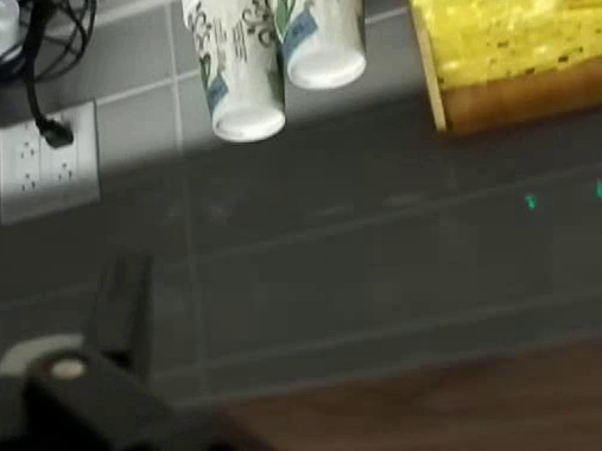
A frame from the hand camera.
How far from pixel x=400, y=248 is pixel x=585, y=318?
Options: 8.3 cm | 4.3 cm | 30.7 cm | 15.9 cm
15.9 cm
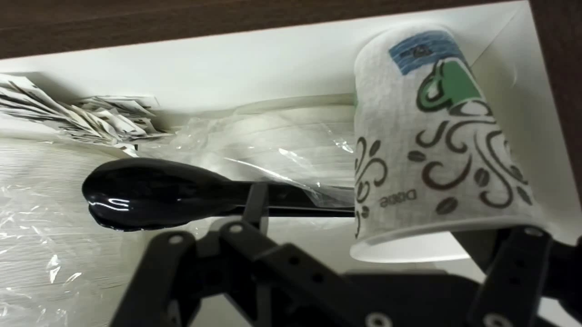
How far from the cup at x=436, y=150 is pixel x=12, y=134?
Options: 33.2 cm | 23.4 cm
33.2 cm
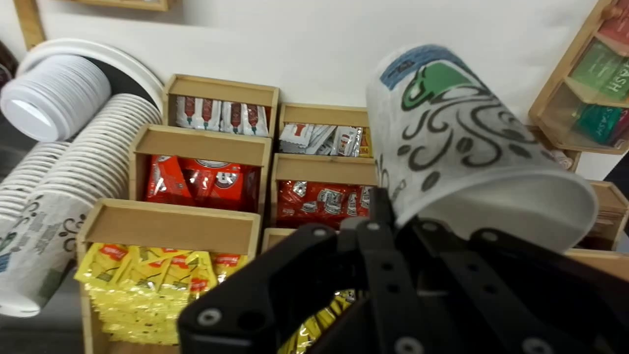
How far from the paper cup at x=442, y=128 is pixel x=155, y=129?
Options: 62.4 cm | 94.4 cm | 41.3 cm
41.3 cm
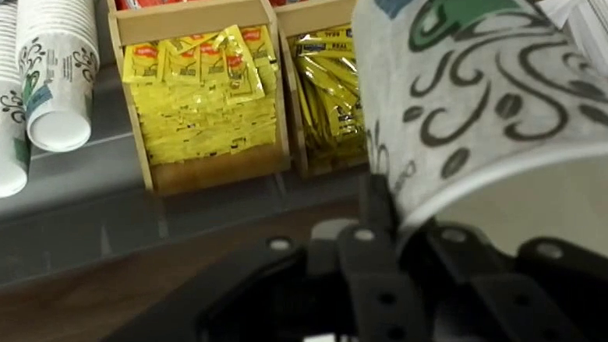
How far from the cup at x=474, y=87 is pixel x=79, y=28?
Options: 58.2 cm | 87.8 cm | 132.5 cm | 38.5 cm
58.2 cm
